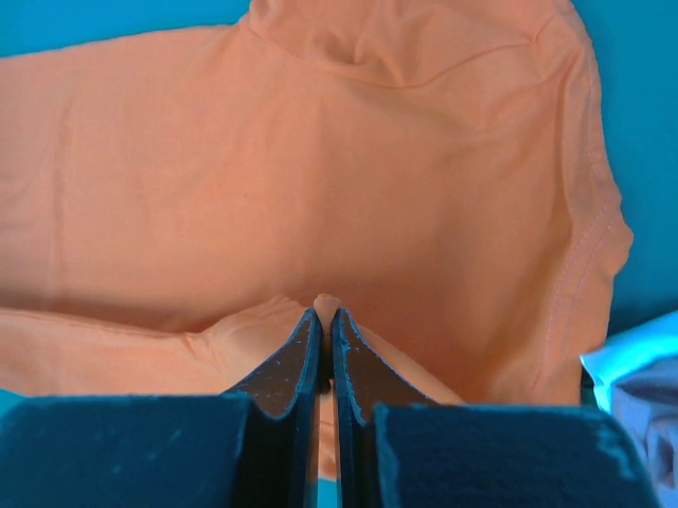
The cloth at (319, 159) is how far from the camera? 0.271 meters
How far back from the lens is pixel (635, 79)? 0.204 meters
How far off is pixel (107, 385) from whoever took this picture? 0.366 meters
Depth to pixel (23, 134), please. 0.373 meters
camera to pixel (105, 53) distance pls 0.325 meters
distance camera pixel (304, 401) 0.071 meters
